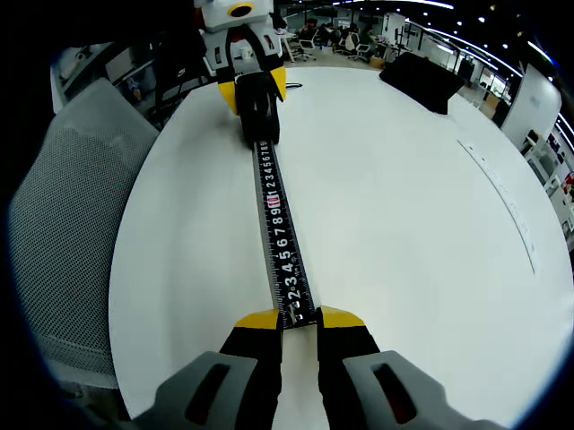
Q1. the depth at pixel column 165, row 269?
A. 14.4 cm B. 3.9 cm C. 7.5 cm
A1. A.

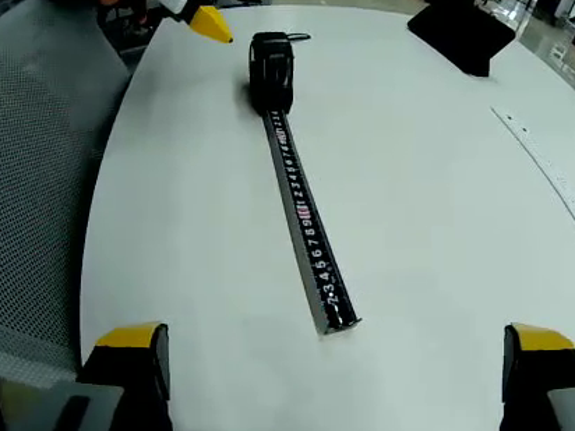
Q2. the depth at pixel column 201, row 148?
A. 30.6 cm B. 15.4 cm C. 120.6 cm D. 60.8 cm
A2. A.

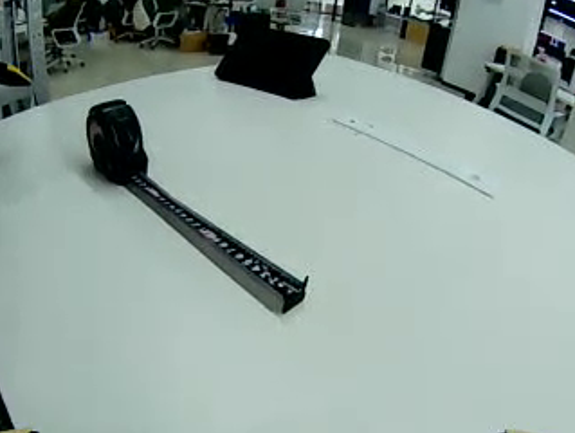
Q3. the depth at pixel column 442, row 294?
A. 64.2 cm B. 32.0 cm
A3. B.

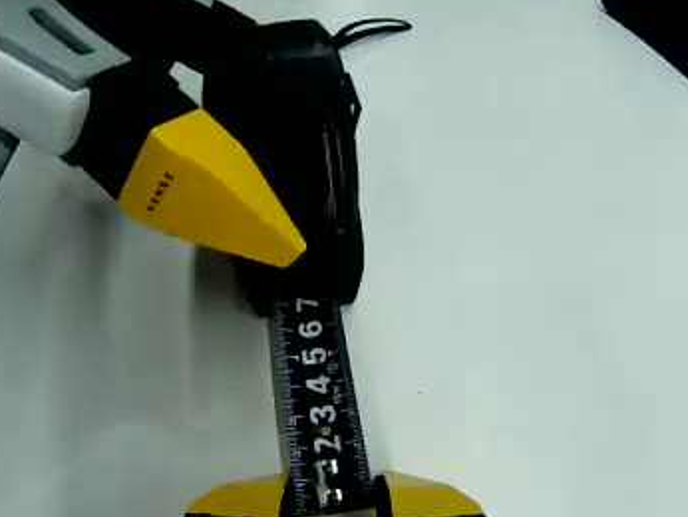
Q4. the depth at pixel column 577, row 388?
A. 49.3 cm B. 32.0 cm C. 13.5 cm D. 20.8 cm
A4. C.

